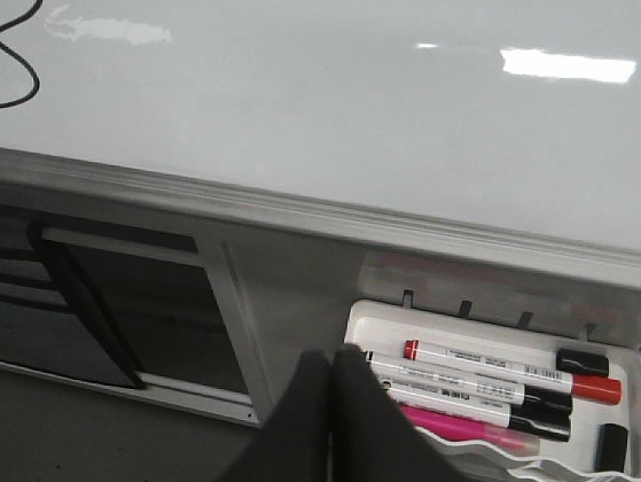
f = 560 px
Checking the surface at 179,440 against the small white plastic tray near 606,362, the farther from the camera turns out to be the surface at 179,440.
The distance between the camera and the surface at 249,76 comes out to two hundred seventy-two millimetres.
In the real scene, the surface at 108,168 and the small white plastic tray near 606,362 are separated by three hundred thirty-nine millimetres, point to point.
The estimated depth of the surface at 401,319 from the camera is four hundred three millimetres.
